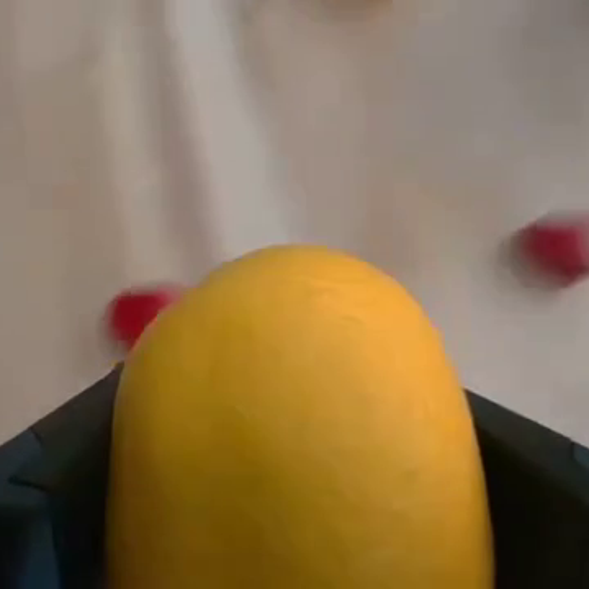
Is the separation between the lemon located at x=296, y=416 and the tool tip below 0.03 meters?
no

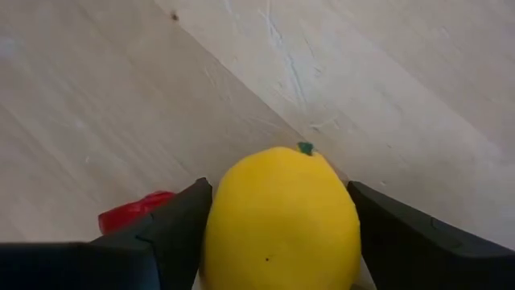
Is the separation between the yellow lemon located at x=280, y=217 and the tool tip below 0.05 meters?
yes

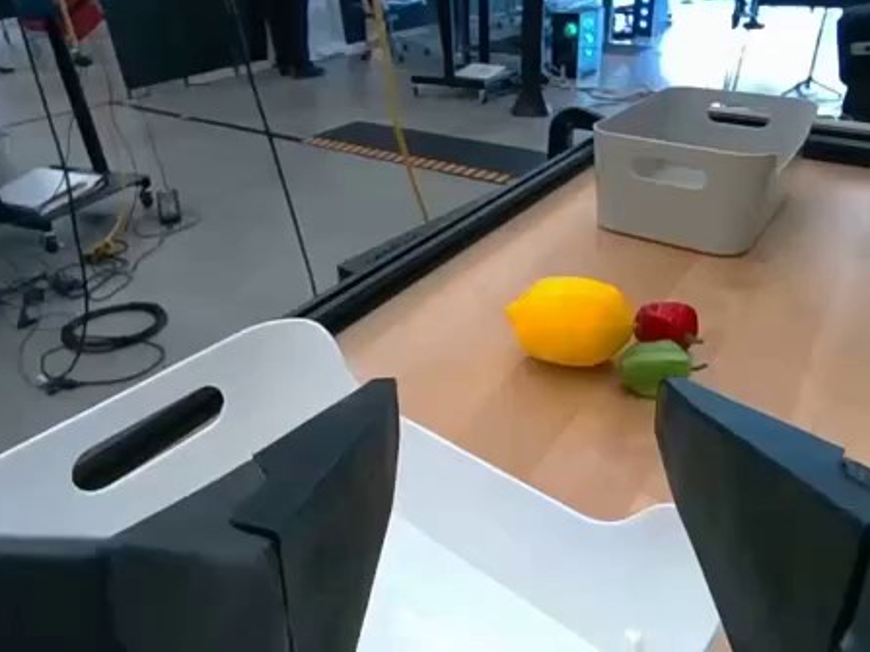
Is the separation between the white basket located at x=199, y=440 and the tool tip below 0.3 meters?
yes

